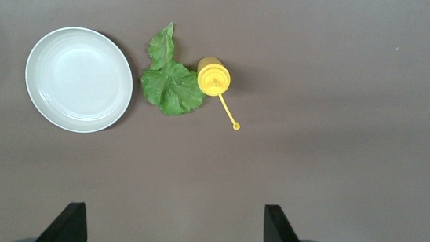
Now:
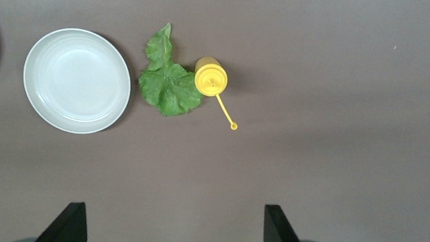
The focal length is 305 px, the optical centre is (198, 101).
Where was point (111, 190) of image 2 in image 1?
[112, 189]
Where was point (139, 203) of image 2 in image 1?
[140, 203]
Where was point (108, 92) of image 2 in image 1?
[110, 91]
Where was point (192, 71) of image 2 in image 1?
[195, 70]
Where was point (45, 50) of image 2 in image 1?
[48, 49]
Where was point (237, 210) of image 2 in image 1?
[238, 210]
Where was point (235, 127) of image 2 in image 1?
[237, 127]
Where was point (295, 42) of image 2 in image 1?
[297, 43]
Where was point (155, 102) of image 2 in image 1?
[157, 101]
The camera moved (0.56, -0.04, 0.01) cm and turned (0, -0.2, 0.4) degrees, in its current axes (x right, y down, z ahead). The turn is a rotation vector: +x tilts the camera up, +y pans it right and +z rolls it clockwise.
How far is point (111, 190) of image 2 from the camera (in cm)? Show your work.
In image 1: (112, 189)
Lens distortion: small
With the camera's turn undone = (112, 189) rotated by (0, 0.2, -0.4) degrees = (114, 190)
Disparity in x = 114 - 111 = 3 px, too small to triangulate
Estimated depth ≈ 64.0 cm
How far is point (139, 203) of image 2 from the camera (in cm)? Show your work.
In image 1: (140, 203)
Lens distortion: small
With the camera's turn undone = (140, 203) rotated by (0, 0.2, -0.4) degrees = (142, 203)
Disparity in x = 142 - 139 = 3 px, too small to triangulate
Estimated depth ≈ 64.7 cm
